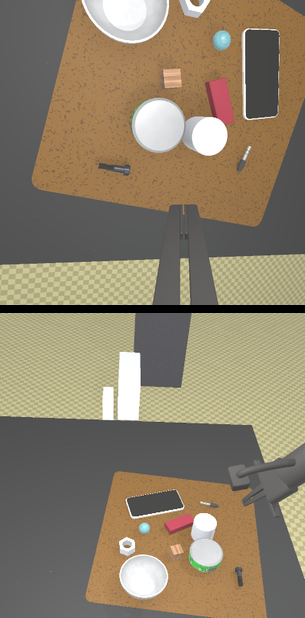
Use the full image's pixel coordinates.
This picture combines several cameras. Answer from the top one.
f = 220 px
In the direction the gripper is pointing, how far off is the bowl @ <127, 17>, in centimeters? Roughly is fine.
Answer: The approach depth from the fingertips to the bowl @ <127, 17> is about 29 cm.
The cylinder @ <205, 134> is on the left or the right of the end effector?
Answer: Compared with the jaws, the cylinder @ <205, 134> is off to the right.
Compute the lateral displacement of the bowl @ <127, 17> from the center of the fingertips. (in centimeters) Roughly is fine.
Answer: The horizontal offset in the image from the tool tip to the bowl @ <127, 17> is 8 cm left.
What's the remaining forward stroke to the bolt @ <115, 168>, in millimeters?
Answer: The axial distance from the jaws to the bolt @ <115, 168> is 188 mm.
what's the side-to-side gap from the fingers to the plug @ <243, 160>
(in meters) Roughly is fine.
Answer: The side-to-side move that centers the gripper on the plug @ <243, 160> is 0.12 m right.
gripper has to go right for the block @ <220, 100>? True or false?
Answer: True.
